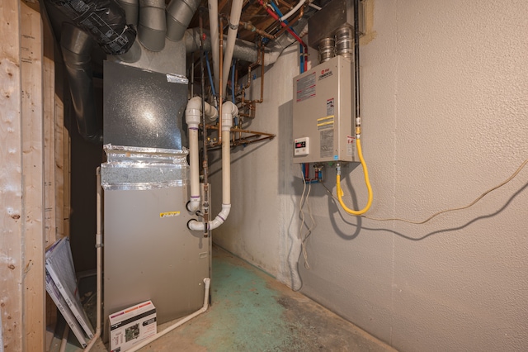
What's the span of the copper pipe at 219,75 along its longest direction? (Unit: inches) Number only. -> 31.2
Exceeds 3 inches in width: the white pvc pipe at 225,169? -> nope
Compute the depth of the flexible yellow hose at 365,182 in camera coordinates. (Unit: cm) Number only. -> 141.2
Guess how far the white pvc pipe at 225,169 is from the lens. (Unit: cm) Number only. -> 170.7
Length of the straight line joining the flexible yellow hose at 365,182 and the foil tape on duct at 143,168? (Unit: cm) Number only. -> 122.6
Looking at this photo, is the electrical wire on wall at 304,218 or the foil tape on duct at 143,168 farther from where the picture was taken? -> electrical wire on wall
